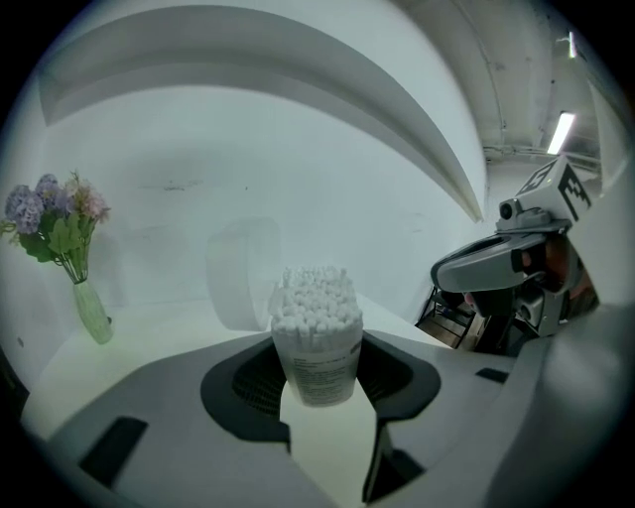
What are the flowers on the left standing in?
A pale green vase
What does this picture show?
It shows a wide-angle view from a gripper of a white workspace with a container of cotton swabs, a vase of flowers and another device nearby.
Given point column 215, row 189 and the cotton swab container at column 318, row 341, return the one farther from the camera.
Point column 215, row 189.
What's the camera's distance to point column 257, row 235 in centimeters?
~38.3 centimeters.
Can you tell how far point column 201, row 244 is from the camera in centimeters?
~31.5 centimeters.
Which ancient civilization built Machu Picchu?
The Inca
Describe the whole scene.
A tub packed with white cotton swabs sits between the dark pads of a gripper, with a white surface and white walls around it. A vase of purple and pink flowers stands to the left. On the right there is another grey and black device with a black-and-white marker cube on it, and a ceiling light shines above.
